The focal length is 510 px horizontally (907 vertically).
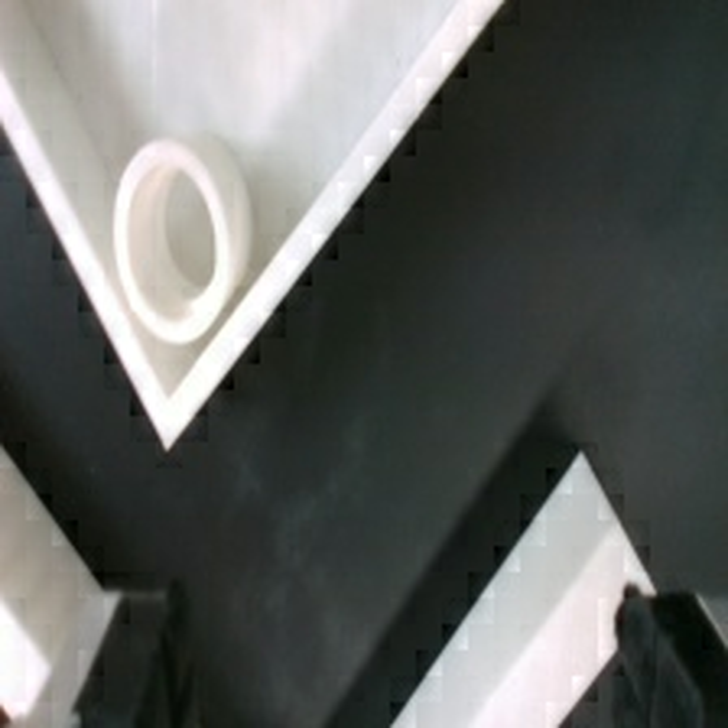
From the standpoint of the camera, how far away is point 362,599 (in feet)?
0.634

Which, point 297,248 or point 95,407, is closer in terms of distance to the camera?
point 297,248

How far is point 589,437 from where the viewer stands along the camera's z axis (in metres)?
0.183

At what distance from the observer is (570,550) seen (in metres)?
0.170

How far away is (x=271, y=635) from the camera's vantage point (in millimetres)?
196

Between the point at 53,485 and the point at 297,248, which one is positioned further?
the point at 53,485

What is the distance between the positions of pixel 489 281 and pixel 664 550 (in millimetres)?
88

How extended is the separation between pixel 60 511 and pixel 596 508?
189mm

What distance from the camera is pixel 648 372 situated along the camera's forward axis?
0.179m

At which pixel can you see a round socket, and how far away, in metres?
(180, 245), 0.171 metres

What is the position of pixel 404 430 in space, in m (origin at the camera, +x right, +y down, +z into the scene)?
(0.013, 0.015, 0.183)

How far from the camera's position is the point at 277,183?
0.168m

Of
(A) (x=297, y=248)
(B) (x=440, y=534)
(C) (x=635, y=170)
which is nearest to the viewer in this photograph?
(A) (x=297, y=248)

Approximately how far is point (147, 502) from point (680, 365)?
19.1 centimetres

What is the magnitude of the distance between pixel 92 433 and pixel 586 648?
17.4cm

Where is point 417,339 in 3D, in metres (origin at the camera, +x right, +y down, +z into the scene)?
(0.017, -0.004, 0.178)

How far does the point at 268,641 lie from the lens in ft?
0.644

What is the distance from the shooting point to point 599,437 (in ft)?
0.599
